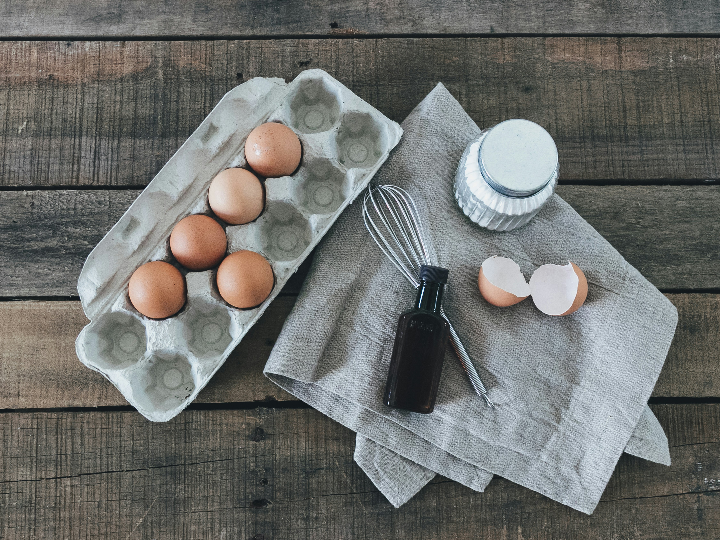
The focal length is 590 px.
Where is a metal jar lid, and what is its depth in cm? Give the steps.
Position in the image: (518, 158)
Opposite edges: (480, 145), (555, 171)
Apparent size = √((555 − 480)² + (171 − 145)²) = 79 px
Actual size ≈ 5.9 cm
Depth = focal length × actual size / apparent size = 590 × 5.9 / 79 = 44.1 cm
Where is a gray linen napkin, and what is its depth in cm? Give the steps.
Position in the image: (510, 346)
Opposite edges: (317, 251), (668, 456)
Apparent size = √((668 − 317)² + (456 − 251)²) = 406 px
Actual size ≈ 33.1 cm
Depth = focal length × actual size / apparent size = 590 × 33.1 / 406 = 48.1 cm
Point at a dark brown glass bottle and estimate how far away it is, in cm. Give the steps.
Position in the image: (420, 347)
Opposite edges: (408, 409), (434, 266)
Apparent size = √((434 − 408)² + (409 − 266)²) = 145 px
Actual size ≈ 11.2 cm
Depth = focal length × actual size / apparent size = 590 × 11.2 / 145 = 45.6 cm
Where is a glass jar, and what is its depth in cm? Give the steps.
Position in the image: (507, 174)
Opposite edges: (472, 220), (541, 127)
Apparent size = √((541 − 472)² + (220 − 127)²) = 116 px
Actual size ≈ 8.7 cm
Depth = focal length × actual size / apparent size = 590 × 8.7 / 116 = 44.2 cm
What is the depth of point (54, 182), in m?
0.527
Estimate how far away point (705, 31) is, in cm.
55.4
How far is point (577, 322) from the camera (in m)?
0.489
